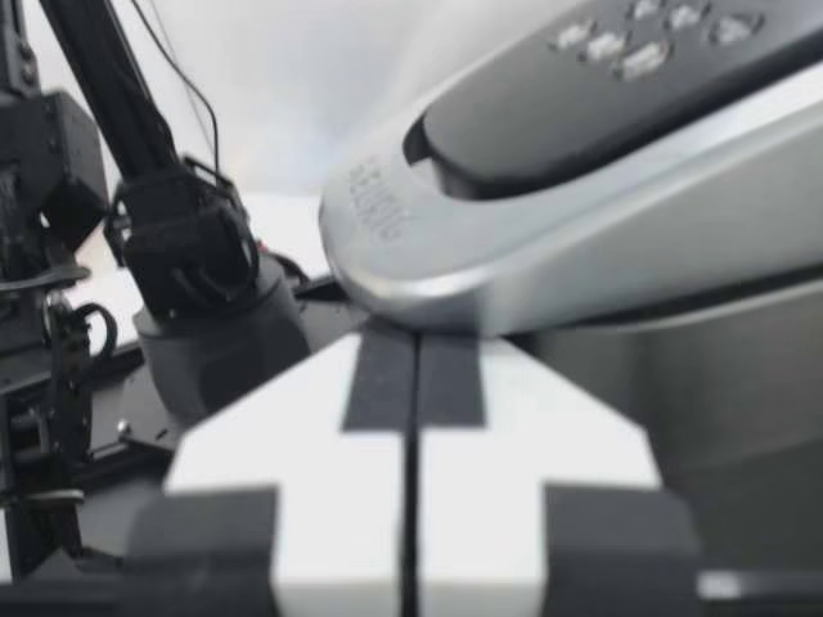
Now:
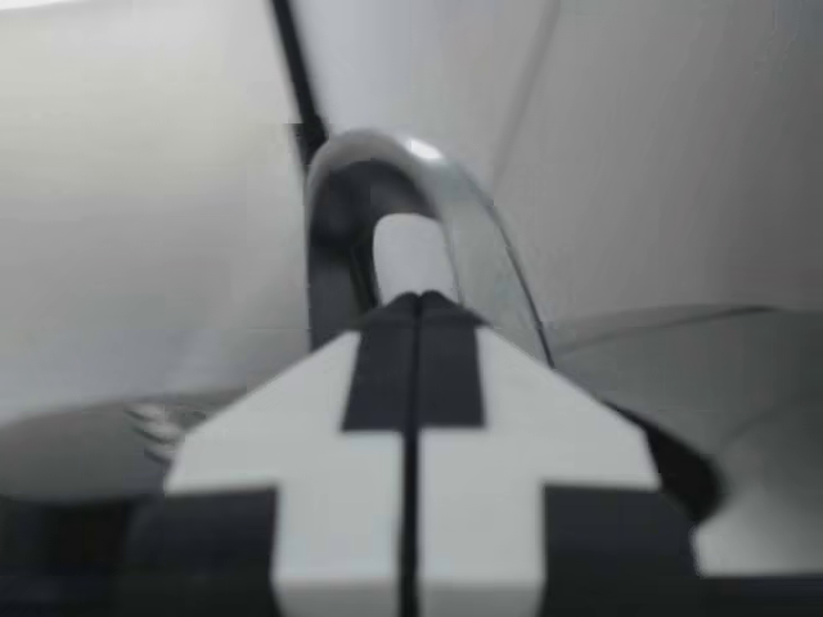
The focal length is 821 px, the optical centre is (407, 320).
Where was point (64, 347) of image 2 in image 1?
[304, 36]
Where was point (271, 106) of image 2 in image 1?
out of view
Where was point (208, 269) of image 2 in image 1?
out of view
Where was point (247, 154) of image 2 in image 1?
out of view
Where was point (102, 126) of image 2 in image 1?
out of view
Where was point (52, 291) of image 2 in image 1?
out of view
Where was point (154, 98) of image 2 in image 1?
out of view
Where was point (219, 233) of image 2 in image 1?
out of view
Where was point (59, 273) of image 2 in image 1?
out of view
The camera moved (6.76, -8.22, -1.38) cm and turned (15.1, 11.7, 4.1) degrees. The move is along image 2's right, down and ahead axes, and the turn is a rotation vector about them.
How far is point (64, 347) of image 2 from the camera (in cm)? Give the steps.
In image 1: (304, 36)
Lens distortion: small
Corrected for the turn = (304, 36) rotated by (-15.1, -11.7, -4.1) degrees = (124, 269)
Shift in y = 269 - 347 = -78 px
Pixels from centre = 269 - 320 = -51 px
Depth = (focal length · move down - pixels from centre · move ahead) / shift = (821 · (-8.22) - (-51) · (-1.38)) / (-78) = (-6748.62 - 70.38) / (-78) = -6819 / (-78) = 87.4 cm
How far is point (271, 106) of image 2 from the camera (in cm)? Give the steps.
In image 1: out of view, so can't triangulate
Estimated depth ≈ 78.4 cm
